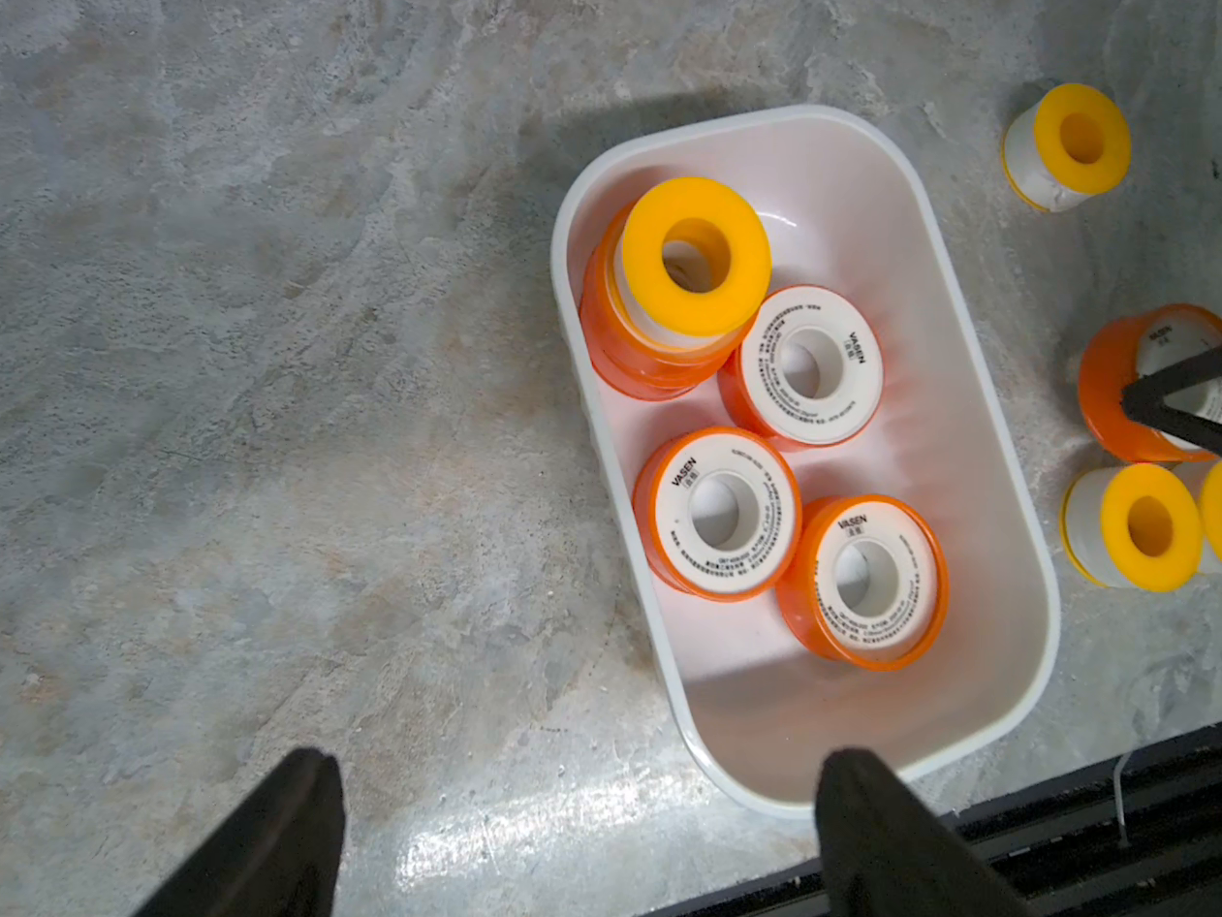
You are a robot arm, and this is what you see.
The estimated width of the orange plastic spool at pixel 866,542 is 72 mm.
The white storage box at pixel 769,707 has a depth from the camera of 285 mm.
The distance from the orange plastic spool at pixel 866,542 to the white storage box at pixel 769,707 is 80 mm.
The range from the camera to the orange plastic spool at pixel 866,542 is 291 mm.
